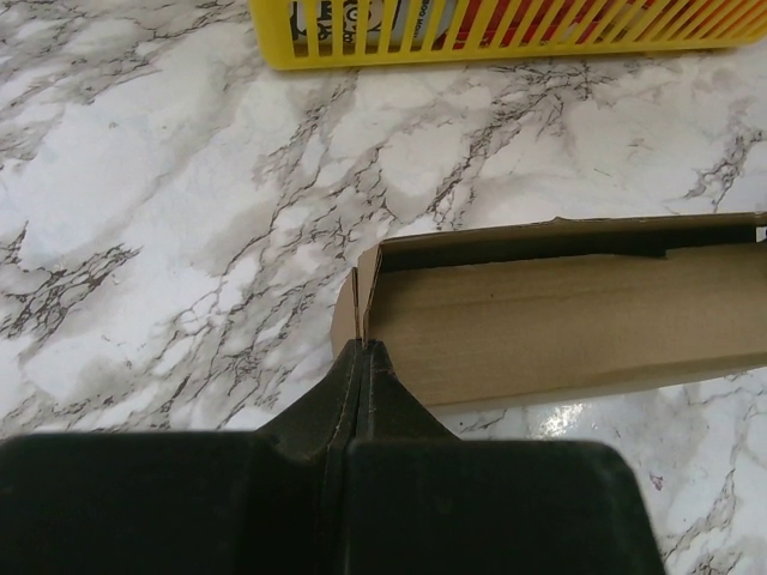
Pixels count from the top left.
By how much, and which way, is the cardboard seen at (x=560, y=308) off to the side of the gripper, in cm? 7 to the right
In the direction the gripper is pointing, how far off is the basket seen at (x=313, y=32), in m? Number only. 0.20
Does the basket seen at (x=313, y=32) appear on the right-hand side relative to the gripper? no
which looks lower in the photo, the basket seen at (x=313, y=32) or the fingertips the fingertips
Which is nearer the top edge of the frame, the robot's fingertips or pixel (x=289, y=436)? the robot's fingertips
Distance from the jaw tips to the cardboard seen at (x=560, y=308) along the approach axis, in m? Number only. 0.02
